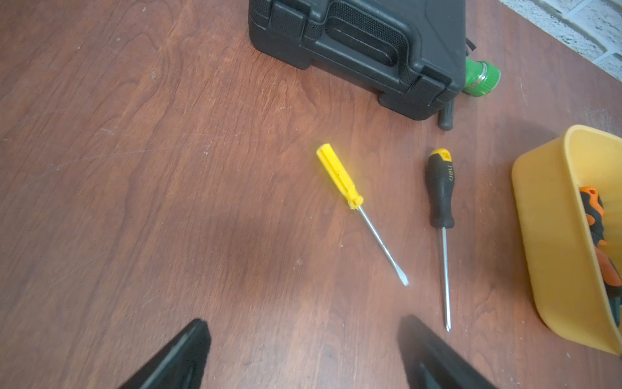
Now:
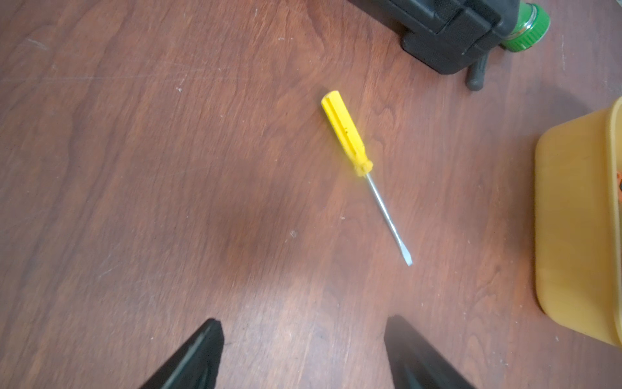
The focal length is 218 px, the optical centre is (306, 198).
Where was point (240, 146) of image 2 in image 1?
[253, 192]
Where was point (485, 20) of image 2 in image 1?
[440, 82]
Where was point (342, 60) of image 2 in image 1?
[331, 118]
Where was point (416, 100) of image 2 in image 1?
[396, 143]
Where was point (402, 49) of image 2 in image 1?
[380, 104]
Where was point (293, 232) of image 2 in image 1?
[299, 261]
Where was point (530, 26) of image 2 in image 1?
[484, 77]
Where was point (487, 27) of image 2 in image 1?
[442, 87]
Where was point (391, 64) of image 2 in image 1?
[372, 117]
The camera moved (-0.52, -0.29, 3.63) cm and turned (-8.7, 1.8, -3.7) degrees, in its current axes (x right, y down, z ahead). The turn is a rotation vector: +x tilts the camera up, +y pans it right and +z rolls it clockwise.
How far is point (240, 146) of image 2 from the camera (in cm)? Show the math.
Match in image 1: (253, 192)
Lens distortion: small
Without the rotation = (253, 192) rotated by (8.7, -1.8, 3.7) degrees = (246, 155)
Parallax in y = 155 - 146 = 9 px, too small to triangulate
Estimated depth ~ 16.8 cm
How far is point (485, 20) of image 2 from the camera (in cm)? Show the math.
Match in image 1: (440, 82)
Lens distortion: small, but non-square pixels can throw off triangulation
Estimated depth ~ 17.6 cm
